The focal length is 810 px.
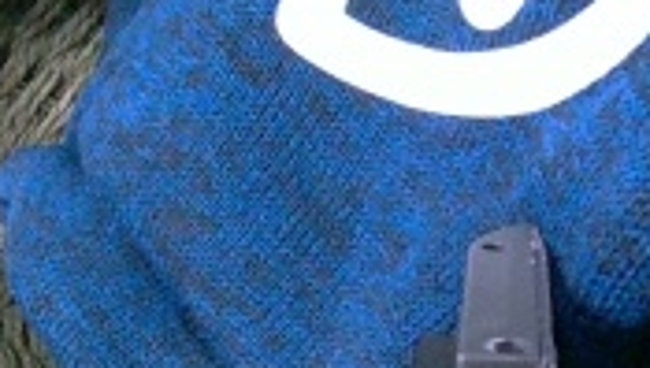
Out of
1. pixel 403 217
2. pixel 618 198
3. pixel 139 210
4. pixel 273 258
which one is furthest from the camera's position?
pixel 139 210

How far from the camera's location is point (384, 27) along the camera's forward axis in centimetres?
15.1

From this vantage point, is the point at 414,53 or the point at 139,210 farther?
the point at 139,210

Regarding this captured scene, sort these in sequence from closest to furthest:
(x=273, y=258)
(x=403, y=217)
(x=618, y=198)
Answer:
(x=618, y=198) → (x=403, y=217) → (x=273, y=258)

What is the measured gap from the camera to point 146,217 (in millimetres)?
183

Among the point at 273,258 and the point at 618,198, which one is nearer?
the point at 618,198

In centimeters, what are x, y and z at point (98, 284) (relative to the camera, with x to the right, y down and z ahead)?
(-4.6, 2.2, 18.5)

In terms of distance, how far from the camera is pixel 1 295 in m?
0.317

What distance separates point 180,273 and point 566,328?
0.104m

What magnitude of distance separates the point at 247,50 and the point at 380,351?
2.93 inches

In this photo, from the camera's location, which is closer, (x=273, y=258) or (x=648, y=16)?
(x=648, y=16)

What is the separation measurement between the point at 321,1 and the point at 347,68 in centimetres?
1.8

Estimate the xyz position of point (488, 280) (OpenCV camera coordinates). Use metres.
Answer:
(0.018, 0.010, 0.086)

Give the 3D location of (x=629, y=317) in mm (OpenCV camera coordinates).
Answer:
(34, 15, 86)

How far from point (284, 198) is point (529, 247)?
0.253ft

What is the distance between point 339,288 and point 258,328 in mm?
23

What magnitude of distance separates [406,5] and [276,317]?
0.063 m

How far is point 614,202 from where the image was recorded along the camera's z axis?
0.283 ft

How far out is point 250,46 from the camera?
0.174 m

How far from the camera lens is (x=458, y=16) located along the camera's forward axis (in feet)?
0.444

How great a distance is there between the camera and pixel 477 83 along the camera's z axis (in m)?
0.126

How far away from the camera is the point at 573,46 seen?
0.105m

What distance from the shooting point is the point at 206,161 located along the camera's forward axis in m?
0.175
